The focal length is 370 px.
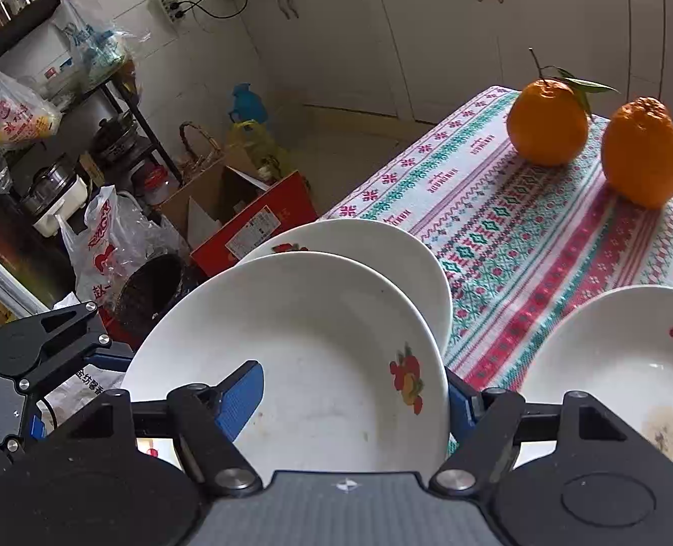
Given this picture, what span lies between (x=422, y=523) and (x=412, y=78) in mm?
1319

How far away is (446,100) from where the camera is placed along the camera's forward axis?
1.108 m

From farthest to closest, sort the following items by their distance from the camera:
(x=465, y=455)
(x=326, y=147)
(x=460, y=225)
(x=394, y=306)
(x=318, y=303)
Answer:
(x=326, y=147), (x=460, y=225), (x=318, y=303), (x=394, y=306), (x=465, y=455)

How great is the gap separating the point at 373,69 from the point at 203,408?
4.559 ft

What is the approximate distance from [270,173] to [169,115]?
67.7 cm

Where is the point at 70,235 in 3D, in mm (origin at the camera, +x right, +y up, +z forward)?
(-877, 130, 1003)

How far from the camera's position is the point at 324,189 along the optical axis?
4.435 ft

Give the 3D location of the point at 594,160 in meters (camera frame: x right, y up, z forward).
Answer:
(0.249, 0.112, 0.289)

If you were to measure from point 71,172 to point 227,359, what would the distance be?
127.4 centimetres

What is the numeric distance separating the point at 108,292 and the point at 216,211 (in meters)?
0.444

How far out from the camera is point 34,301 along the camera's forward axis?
736mm

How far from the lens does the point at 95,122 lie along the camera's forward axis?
1.246m

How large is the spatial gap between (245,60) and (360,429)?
1.843 m

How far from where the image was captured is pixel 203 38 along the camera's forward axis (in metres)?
1.376

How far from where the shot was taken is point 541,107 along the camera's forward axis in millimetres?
260

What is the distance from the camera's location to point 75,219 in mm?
1057

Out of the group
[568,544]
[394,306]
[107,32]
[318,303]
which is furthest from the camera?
[107,32]

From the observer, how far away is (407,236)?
0.813ft

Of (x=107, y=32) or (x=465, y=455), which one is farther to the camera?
(x=107, y=32)

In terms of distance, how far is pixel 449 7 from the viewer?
819mm

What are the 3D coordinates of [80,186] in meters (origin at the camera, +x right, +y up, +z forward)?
(-0.884, 0.305, 1.048)

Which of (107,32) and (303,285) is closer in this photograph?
(303,285)

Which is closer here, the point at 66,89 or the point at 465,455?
the point at 465,455
